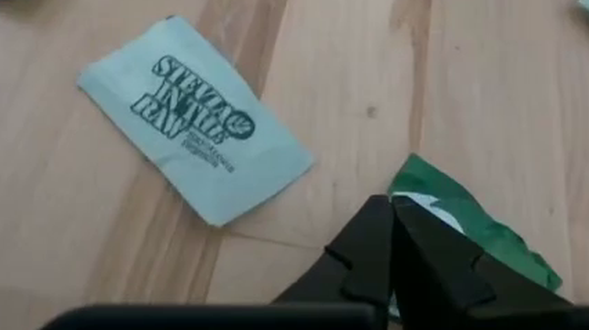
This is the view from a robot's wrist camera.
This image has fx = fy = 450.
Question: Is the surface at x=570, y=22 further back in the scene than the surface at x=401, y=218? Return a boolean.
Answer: True

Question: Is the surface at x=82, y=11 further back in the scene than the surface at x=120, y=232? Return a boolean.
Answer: True

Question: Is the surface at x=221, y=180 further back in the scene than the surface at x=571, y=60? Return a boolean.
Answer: False

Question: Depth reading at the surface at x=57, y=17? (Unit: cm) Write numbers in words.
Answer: Thirteen centimetres

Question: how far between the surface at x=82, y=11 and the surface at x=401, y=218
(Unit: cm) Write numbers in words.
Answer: Eleven centimetres

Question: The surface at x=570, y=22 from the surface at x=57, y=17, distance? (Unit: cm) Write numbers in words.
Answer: Seventeen centimetres

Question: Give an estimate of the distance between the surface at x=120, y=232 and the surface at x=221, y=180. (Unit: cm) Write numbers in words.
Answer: Three centimetres

